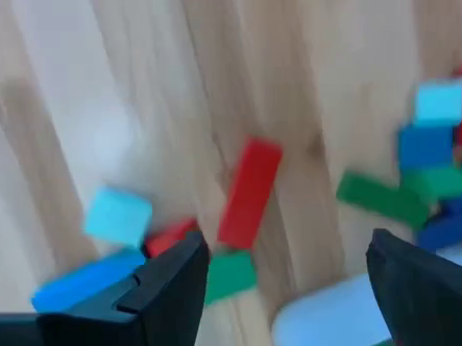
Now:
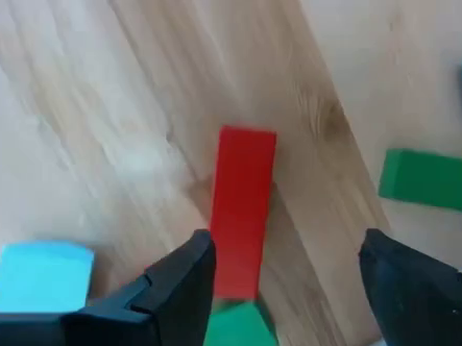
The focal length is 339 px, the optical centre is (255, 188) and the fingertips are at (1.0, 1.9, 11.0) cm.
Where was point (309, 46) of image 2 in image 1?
[312, 93]
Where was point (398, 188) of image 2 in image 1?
[348, 194]
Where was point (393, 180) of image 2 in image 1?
[346, 190]
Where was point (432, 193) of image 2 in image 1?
[367, 200]
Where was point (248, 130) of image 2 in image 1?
[265, 144]
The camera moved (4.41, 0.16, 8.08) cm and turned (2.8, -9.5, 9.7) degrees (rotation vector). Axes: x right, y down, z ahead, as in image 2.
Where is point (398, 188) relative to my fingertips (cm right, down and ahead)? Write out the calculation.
In image 1: (348, 194)
Lens distortion: small, but the parallax is too slight for a reliable depth
Depth by eye ≈ 15.4 cm
Right of the camera = (x − centre x) × depth ÷ focal length = (398 − 255) × 15.4 ÷ 339 = 6.5 cm
Down from the camera = (y − centre y) × depth ÷ focal length = (188 − 188) × 15.4 ÷ 339 = 0.0 cm
From the fingertips = (right, down, depth) − fingertips = (6.5, 0.0, 15.4) − (1.0, 1.9, 11.0) = (5.5, -1.9, 4.4) cm
Between the fingers? no
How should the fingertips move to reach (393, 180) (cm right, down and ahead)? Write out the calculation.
In image 1: (346, 190)
Lens distortion: small, but the parallax is too slight for a reliable depth
Depth by eye ≈ 15.4 cm
Right of the camera = (x − centre x) × depth ÷ focal length = (393 − 255) × 15.4 ÷ 339 = 6.3 cm
Down from the camera = (y − centre y) × depth ÷ focal length = (180 − 188) × 15.4 ÷ 339 = -0.4 cm
From the fingertips = (right, down, depth) − fingertips = (6.3, -0.4, 15.4) − (1.0, 1.9, 11.0) = (5.3, -2.3, 4.4) cm
Between the fingers? no
